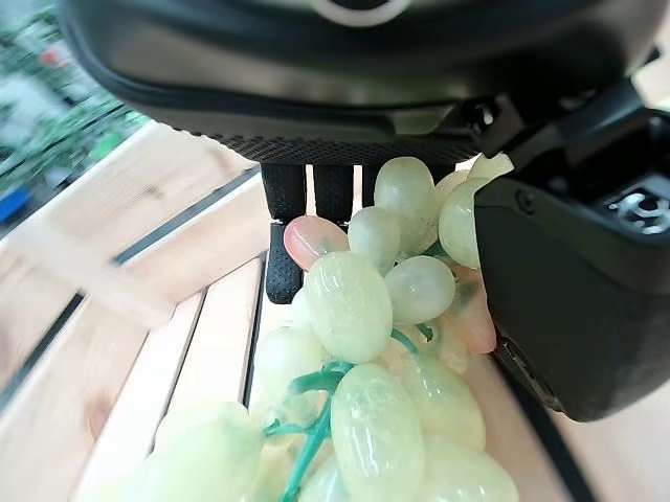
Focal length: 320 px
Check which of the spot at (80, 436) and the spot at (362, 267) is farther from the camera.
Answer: the spot at (80, 436)
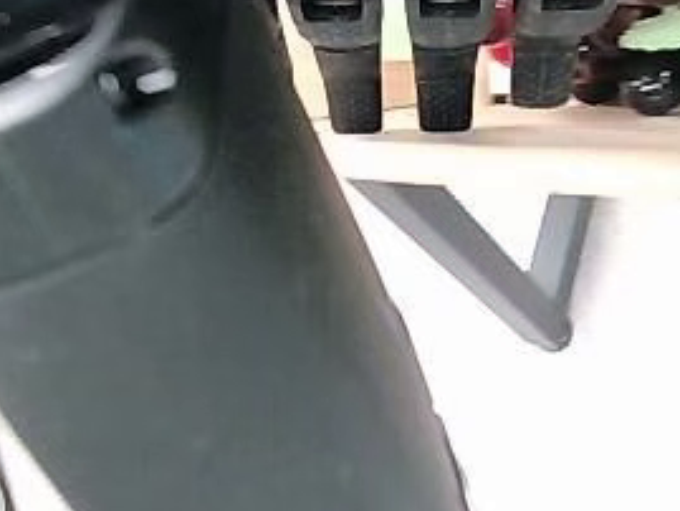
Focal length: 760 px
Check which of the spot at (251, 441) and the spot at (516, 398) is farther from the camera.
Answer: the spot at (516, 398)
